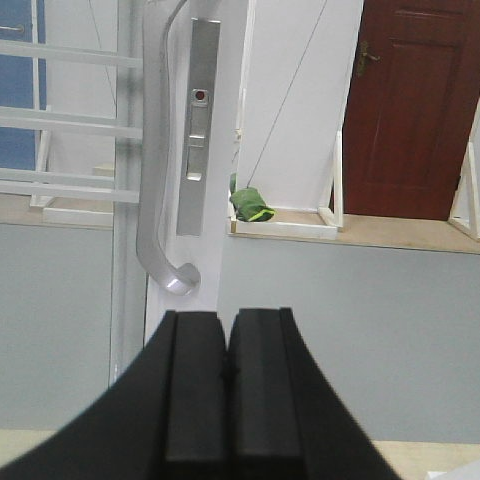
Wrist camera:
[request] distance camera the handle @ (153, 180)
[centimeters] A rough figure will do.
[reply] 47 centimeters
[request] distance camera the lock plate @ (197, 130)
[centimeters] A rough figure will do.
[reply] 50 centimeters
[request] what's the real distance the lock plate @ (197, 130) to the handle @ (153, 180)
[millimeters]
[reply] 70 millimeters
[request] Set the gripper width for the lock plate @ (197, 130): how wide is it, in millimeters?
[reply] 25 millimeters
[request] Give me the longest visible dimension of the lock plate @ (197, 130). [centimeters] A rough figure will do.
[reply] 22 centimeters
